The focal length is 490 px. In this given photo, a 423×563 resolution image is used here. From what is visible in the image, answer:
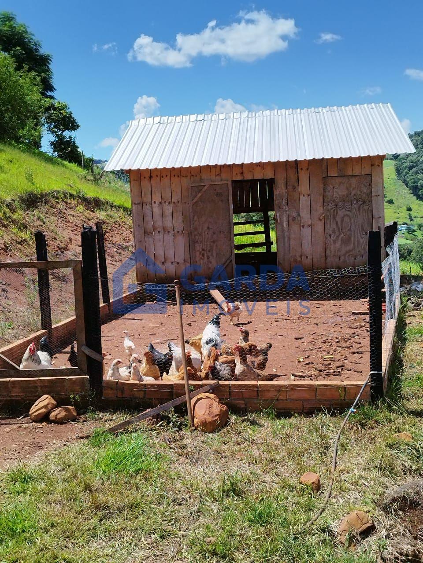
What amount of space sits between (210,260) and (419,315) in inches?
179

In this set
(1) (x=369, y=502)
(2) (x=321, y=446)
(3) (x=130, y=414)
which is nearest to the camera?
(1) (x=369, y=502)

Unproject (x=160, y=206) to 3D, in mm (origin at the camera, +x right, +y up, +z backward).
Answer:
(-1159, 1721, -11258)

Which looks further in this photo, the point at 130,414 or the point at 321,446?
the point at 130,414

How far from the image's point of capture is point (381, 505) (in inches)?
128

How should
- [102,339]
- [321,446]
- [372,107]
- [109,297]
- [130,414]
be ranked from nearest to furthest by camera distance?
[321,446]
[130,414]
[102,339]
[109,297]
[372,107]

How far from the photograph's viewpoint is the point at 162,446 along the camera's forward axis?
13.8 feet

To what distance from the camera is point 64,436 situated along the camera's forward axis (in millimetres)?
4559

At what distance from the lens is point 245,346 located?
5.83 m

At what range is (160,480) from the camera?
12.0ft

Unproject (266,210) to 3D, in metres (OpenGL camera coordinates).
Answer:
(1.65, 2.13, -14.91)

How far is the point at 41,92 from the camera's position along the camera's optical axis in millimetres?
44625

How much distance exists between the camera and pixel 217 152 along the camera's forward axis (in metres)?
11.2

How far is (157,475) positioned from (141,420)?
0.95m

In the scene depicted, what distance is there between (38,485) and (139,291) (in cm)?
767

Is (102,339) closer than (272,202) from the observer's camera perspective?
Yes

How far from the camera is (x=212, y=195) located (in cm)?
1106

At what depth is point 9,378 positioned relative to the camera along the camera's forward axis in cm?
535

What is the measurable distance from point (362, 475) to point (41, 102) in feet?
125

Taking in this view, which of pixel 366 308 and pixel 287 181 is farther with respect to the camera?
pixel 287 181

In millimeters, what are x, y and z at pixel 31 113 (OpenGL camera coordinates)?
(-10929, 10258, -30094)

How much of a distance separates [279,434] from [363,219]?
751cm

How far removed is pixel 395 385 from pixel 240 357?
170 cm
